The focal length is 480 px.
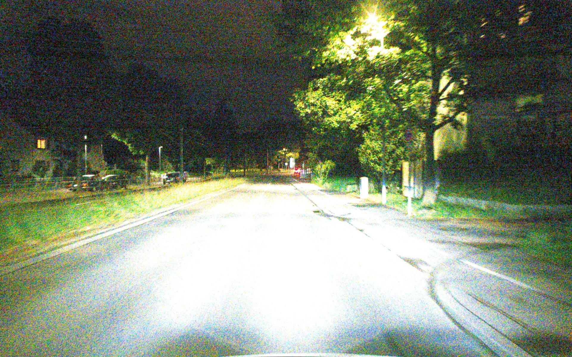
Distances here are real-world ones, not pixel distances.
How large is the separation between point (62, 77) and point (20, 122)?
31478mm

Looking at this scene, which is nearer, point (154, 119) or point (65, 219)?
point (65, 219)

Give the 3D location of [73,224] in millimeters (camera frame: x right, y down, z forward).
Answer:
(-5413, 1166, 11978)

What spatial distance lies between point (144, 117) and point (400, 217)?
41.9 meters

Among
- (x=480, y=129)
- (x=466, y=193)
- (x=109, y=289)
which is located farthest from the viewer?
(x=480, y=129)

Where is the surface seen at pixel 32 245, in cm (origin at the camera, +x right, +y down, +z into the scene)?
(-494, 128, 923)

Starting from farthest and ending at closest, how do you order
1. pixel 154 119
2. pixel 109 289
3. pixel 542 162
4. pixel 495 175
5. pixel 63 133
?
1. pixel 154 119
2. pixel 63 133
3. pixel 495 175
4. pixel 542 162
5. pixel 109 289

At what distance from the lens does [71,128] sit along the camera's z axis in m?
34.2

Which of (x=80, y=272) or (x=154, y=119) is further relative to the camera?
(x=154, y=119)

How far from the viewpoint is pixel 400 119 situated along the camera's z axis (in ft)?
65.6

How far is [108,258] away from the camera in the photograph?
8500 millimetres

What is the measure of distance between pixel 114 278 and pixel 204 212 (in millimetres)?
11108

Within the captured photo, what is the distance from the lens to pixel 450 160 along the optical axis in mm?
21355

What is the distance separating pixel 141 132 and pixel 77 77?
19.4 meters

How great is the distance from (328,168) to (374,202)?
28.6 m

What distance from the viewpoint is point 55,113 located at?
33.5 meters

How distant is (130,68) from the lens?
5568cm

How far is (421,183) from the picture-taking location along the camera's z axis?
23189mm

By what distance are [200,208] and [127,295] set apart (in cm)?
1444

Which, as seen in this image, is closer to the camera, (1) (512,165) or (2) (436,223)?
(2) (436,223)

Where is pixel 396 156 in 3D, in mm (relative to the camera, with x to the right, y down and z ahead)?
(5849, -989, 26671)

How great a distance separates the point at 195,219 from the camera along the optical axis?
51.6 feet

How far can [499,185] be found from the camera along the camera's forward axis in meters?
17.3
